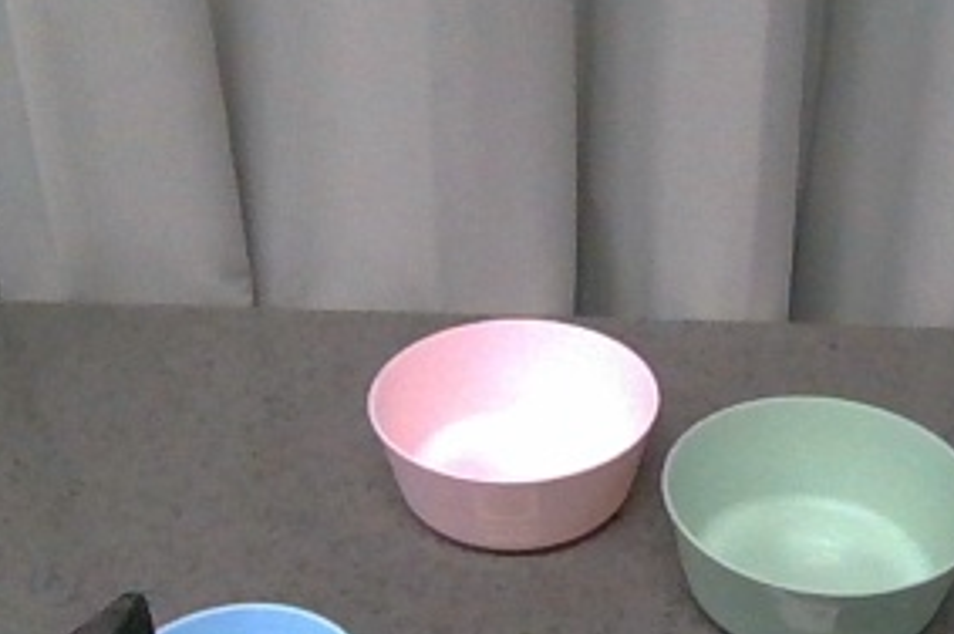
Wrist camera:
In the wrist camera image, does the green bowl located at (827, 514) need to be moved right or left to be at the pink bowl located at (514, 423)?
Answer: left
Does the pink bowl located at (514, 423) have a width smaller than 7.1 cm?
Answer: No
